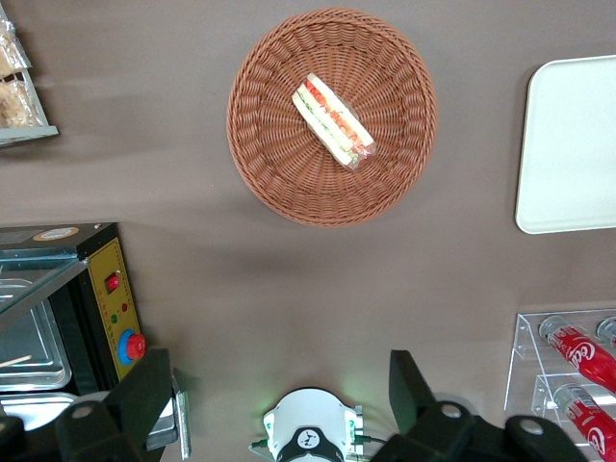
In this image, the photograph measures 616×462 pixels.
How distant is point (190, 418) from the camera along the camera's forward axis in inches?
30.15

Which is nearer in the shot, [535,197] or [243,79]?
[243,79]

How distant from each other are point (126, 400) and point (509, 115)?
0.626 meters

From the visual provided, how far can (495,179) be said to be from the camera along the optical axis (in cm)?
60.0

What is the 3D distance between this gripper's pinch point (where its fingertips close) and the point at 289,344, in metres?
0.564

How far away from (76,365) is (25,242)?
0.202m

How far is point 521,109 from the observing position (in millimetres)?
564

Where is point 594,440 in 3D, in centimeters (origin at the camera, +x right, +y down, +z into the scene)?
(42.5, 30.6, 56.0)

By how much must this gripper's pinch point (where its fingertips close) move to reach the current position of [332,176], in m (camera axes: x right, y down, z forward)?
(0.047, -0.146, 0.424)

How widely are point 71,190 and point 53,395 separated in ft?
1.091

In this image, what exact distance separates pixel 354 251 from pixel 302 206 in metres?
0.132

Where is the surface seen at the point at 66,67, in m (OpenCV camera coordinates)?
(-0.359, -0.248, 0.546)

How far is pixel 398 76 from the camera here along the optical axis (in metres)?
0.524

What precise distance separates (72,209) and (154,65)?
0.900 feet

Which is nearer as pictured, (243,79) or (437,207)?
(243,79)

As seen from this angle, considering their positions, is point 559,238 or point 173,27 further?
point 559,238

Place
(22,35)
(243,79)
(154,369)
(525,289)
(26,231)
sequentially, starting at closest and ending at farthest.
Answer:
(154,369) → (243,79) → (22,35) → (26,231) → (525,289)

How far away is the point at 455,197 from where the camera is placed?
0.611 m

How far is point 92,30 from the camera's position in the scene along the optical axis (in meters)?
0.530

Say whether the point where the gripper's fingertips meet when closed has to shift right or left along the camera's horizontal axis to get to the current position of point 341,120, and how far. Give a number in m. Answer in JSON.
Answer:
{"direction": "right", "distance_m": 0.051}

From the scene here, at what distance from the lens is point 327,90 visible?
492mm

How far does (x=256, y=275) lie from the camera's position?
2.160ft

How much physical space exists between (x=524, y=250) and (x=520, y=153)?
17.0 cm

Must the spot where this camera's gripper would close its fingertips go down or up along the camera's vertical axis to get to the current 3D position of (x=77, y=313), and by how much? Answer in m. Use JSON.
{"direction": "down", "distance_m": 0.059}

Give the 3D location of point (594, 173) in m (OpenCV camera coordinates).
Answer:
(0.456, -0.100, 0.596)

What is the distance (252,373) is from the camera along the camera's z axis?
0.729 metres

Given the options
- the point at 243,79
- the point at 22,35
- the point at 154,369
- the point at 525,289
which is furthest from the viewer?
the point at 525,289
